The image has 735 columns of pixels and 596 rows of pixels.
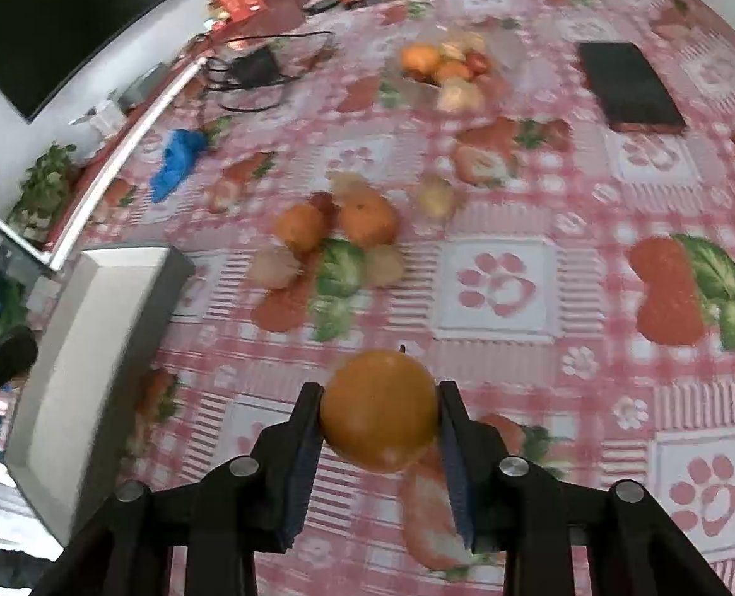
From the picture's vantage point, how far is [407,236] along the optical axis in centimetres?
26.2

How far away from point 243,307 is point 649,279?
0.278 metres

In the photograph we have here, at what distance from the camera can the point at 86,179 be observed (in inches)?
56.11

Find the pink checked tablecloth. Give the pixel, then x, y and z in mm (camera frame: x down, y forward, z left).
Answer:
(597,240), at (-36, 211, -143)

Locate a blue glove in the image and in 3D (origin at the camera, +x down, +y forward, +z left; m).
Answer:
(176, 161), at (-0.175, 0.439, 0.249)

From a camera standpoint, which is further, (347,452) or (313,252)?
(313,252)

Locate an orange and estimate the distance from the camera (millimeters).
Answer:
(379, 409), 96 millimeters

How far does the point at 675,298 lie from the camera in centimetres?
17.4

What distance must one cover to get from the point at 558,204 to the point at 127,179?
54.6cm

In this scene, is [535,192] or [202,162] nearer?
[535,192]

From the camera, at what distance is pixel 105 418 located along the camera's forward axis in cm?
24.2

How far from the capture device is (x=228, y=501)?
0.207 ft

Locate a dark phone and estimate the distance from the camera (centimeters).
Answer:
(631, 85), 25.2 centimeters

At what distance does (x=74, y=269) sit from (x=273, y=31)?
233.9 centimetres

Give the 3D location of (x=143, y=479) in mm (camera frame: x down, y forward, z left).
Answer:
(139, 237, 171)

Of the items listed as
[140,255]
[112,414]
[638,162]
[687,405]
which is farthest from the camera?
[140,255]

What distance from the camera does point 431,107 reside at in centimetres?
30.3

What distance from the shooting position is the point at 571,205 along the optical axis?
229mm

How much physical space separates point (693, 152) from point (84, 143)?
2236 mm

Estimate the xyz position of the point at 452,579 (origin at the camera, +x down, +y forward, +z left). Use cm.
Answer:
(13.7, 15.0, -4.0)

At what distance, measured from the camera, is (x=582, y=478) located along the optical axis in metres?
0.154
